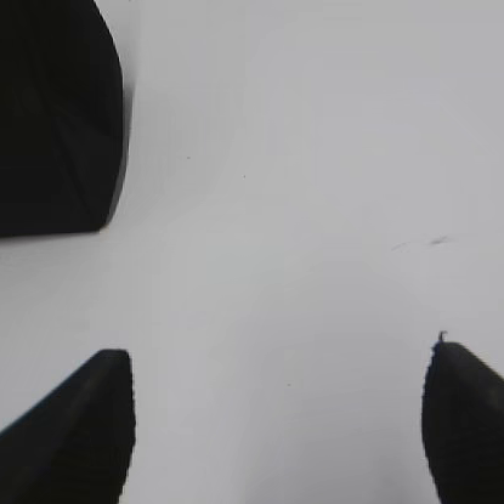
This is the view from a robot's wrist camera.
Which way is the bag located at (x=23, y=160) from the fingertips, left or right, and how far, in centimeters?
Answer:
My estimate is 15.0 cm left.
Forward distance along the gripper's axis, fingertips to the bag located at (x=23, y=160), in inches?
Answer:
10.3 in ahead.
